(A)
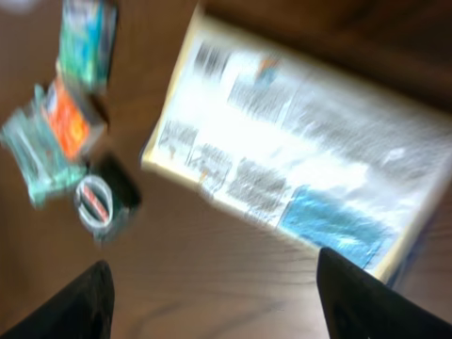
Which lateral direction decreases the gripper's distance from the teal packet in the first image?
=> Left
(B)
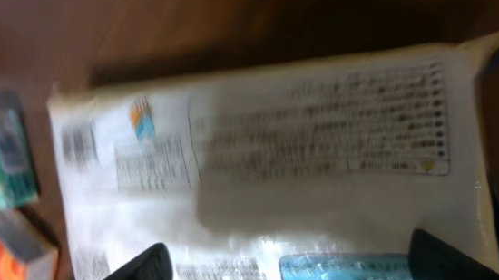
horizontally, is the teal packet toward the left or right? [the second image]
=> Left
